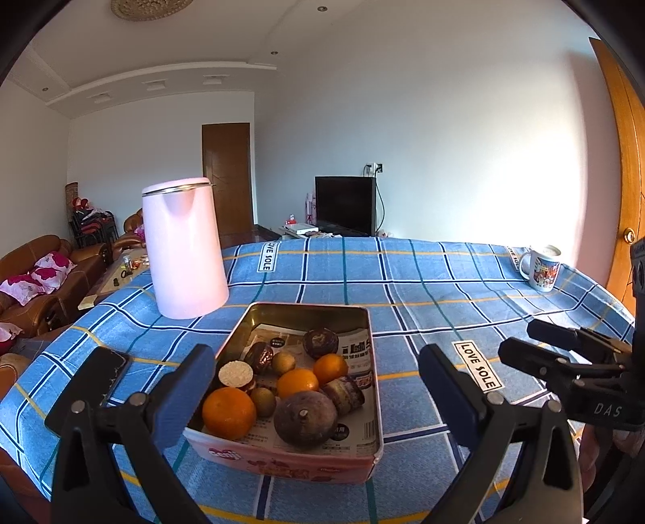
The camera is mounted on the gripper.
From the viewpoint of this photo, the rectangular metal tin at <373, 363> is 8.2 inches away.
The woven blue plaid cloth at <423, 282> appears at a camera distance of 17.8 inches.
The camera's distance to the surface at <446, 196> comes out to 51.0 inches.
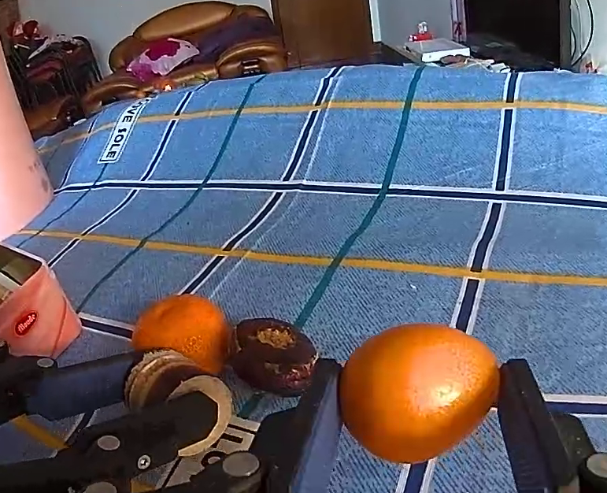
From the viewpoint of this photo, the surface at <230, 16> is 137.3 inches away.
The surface at <399, 298> appears at a camera distance of 9.2 inches.
The camera's distance to the surface at <445, 30> comes out to 102.6 inches.
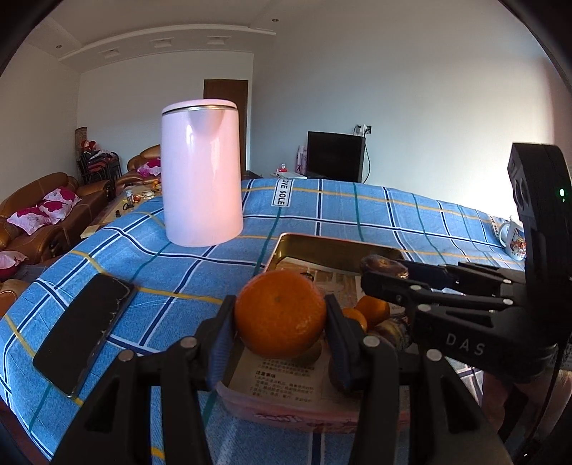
From the viewpoint of this photo, the tall pink kettle at <200, 175> is 10.8 inches away.
The pink tin box at <336, 247> appears at a camera distance of 10.1 inches.
The camera's distance to the surface at <300, 419> comes out to 3.6 inches.
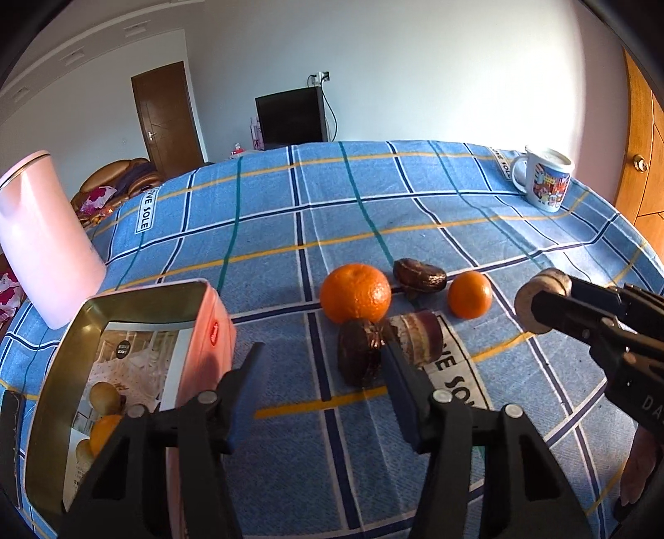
From the viewpoint of this photo, the pink tin at <208, 332> is 5.2 inches away.
The dark fruit at <419, 276> appears at a camera distance of 6.7 inches.
The camera's distance to the blue checked tablecloth at <332, 199> comes out to 12.1 inches.
